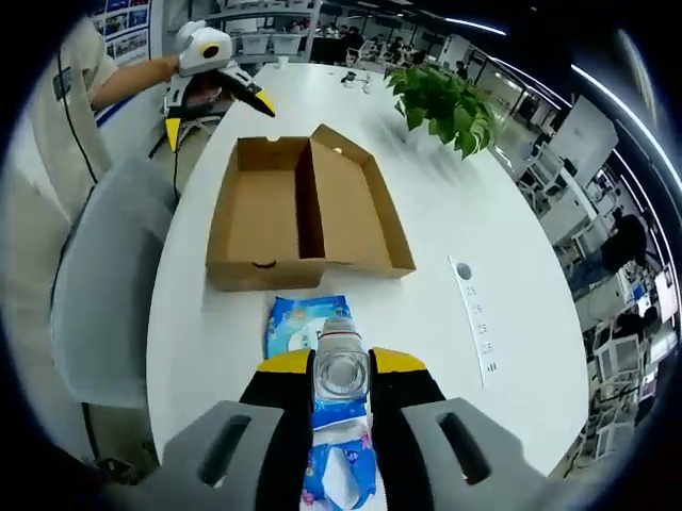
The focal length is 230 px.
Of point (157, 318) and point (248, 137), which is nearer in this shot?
point (157, 318)

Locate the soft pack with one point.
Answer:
(321, 351)

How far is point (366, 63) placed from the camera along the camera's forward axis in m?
3.947

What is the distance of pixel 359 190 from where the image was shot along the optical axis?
17.51 inches

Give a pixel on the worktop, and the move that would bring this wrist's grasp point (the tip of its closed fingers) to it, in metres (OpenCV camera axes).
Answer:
(470,213), offset (0.341, -0.161, 0.410)

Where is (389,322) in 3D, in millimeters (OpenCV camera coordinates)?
(76, 112, 340)

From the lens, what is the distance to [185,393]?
0.215 m

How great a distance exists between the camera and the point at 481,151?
2.748 ft

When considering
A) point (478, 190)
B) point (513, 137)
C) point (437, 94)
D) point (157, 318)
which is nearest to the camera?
point (157, 318)

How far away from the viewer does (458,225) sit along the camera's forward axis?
500 millimetres

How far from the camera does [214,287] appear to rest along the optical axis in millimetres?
311

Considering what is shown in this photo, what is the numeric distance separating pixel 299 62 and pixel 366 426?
93.84 inches

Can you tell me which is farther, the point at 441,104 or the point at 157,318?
the point at 441,104

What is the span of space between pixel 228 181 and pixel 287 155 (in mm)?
149

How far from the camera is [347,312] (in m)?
0.294

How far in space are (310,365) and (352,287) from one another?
26.5 cm

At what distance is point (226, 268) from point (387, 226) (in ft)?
0.946

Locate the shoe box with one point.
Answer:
(304, 213)

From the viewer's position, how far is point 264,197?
1.385ft

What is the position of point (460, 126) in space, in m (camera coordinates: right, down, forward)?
(0.314, -0.332, 0.463)

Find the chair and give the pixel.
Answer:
(106, 286)
